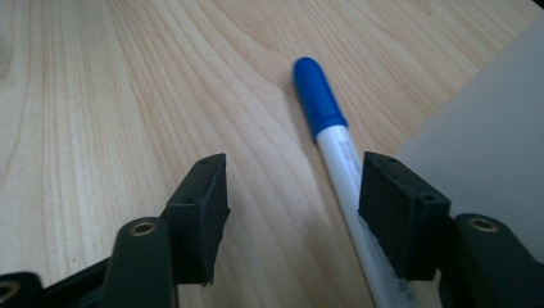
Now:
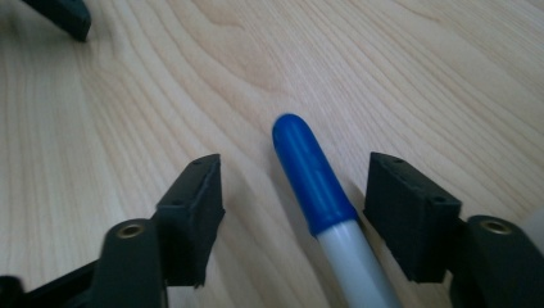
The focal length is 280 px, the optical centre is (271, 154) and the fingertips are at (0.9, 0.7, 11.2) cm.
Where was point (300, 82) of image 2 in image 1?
[290, 46]
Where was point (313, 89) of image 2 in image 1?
[299, 53]
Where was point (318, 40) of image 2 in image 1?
[307, 24]
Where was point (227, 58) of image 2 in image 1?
[235, 16]
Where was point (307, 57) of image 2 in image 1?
[296, 32]
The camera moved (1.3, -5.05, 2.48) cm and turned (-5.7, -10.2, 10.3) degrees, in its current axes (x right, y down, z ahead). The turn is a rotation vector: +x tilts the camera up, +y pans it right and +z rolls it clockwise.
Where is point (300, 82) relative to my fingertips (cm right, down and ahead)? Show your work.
Match in image 1: (290, 46)
Lens distortion: small
Corrected for the turn = (290, 46) rotated by (5.7, 10.2, -10.3) degrees = (319, 3)
Parallax in y = 3 - 82 = -79 px
Pixels from centre = 3 - 154 = -151 px
Depth = (focal length * move down - pixels from centre * move ahead) / parallax = (280 * (-5.05) - (-151) * 2.48) / (-79) = (-1414 - (-374.48)) / (-79) = -1039.52 / (-79) = 13.2 cm
Right of the camera = (x - centre x) * depth / focal length = (300 - 271) * 13.2 / 280 = 1.4 cm
Down from the camera = (y - centre y) * depth / focal length = (82 - 154) * 13.2 / 280 = -3.4 cm
Offset = (right, down, depth) - fingertips = (1.4, -3.4, 13.2) - (0.9, 0.7, 11.2) = (0.5, -4.1, 2.0) cm
Would closing now pinch that exact spot? no
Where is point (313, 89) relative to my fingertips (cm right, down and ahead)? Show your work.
Match in image 1: (299, 53)
Lens distortion: small
Corrected for the turn = (299, 53) rotated by (5.7, 10.2, -10.3) degrees = (330, 8)
Parallax in y = 8 - 89 = -81 px
Pixels from centre = 8 - 154 = -146 px
Depth = (focal length * move down - pixels from centre * move ahead) / parallax = (280 * (-5.05) - (-146) * 2.48) / (-81) = (-1414 - (-362.08)) / (-81) = -1051.92 / (-81) = 13.0 cm
Right of the camera = (x - centre x) * depth / focal length = (313 - 271) * 13.0 / 280 = 1.9 cm
Down from the camera = (y - centre y) * depth / focal length = (89 - 154) * 13.0 / 280 = -3.0 cm
Offset = (right, down, depth) - fingertips = (1.9, -3.0, 13.0) - (0.9, 0.7, 11.2) = (1.0, -3.7, 1.8) cm
Would closing now pinch that exact spot? no
